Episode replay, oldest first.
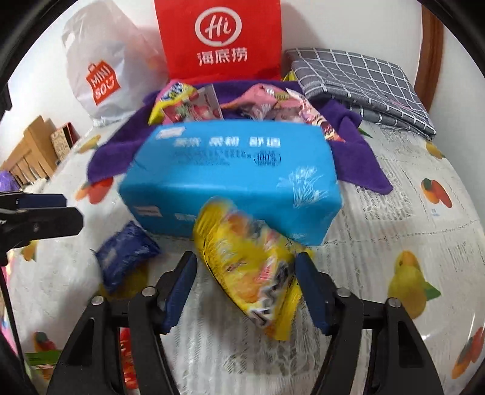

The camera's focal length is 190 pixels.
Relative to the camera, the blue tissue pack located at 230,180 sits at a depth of 4 inches.
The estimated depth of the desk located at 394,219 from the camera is 6 inches.
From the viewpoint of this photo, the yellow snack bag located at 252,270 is 4 inches away.
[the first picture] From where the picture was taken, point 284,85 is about 11 inches away.
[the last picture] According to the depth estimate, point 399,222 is 6 inches from the camera.
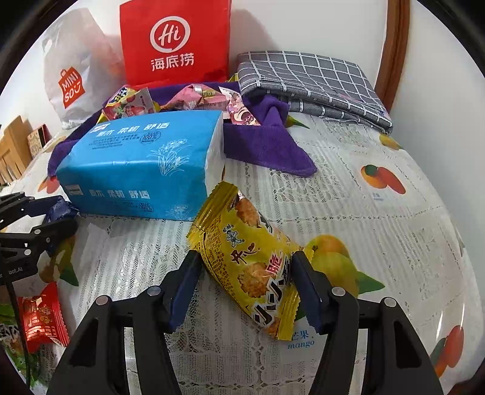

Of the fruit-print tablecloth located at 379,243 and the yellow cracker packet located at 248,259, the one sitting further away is the fruit-print tablecloth.
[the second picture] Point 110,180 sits 4 inches from the camera.
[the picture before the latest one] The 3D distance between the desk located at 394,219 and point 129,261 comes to 10 inches.
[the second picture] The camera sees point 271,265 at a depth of 4 inches.
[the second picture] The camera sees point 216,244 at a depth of 4 inches.
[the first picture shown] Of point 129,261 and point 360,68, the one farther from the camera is point 360,68.
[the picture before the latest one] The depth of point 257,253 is 4 inches.
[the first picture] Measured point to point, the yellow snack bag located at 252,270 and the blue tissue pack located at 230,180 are 2 inches apart.
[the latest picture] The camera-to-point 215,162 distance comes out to 5 inches.
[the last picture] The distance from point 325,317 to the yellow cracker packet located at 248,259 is 2 inches.
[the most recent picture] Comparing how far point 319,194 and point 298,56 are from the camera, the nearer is point 319,194.
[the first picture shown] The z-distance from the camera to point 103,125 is 13 inches.
